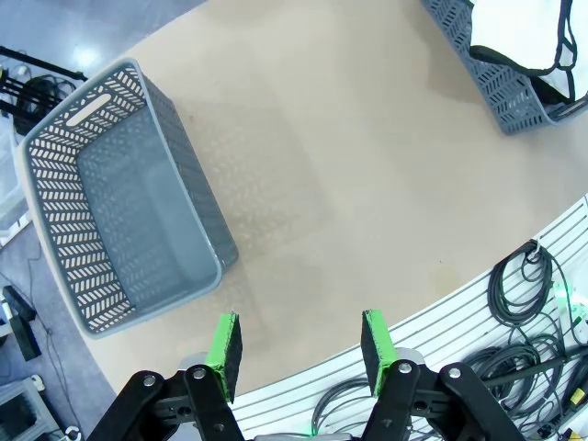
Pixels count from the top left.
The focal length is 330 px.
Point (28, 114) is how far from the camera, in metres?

1.143 m

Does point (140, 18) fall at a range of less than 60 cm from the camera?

no

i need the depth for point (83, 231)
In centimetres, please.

43.7 cm

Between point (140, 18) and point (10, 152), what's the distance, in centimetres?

105.8 cm

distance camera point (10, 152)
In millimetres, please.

1376 mm

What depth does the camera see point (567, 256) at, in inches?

22.3 in

